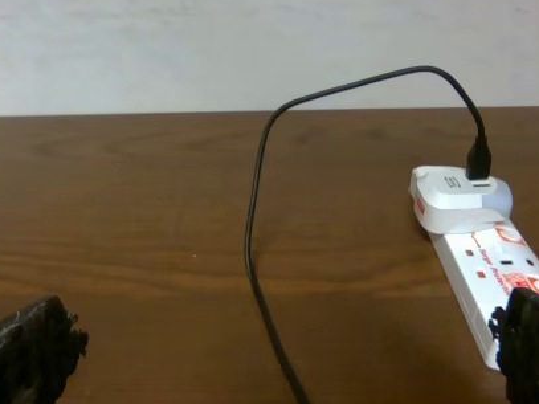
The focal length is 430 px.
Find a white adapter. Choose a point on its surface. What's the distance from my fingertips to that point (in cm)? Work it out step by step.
Where the fingertips would meet: pixel (275, 334), depth ≈ 9.5 cm
White adapter: pixel (461, 205), depth ≈ 31.9 cm
Ahead = object depth − fingertip depth = 31.9 − 9.5 = 22.4 cm
Right of the fingertips ≈ 13.8 cm
Down from the fingertips ≈ -1.3 cm
Total distance = √(ahead² + right² + down²) = √(22.4² + 13.8² + (-1.3)²) = 26.3 cm
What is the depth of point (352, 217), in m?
0.395
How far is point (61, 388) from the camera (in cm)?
9.0
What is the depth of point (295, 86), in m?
0.598
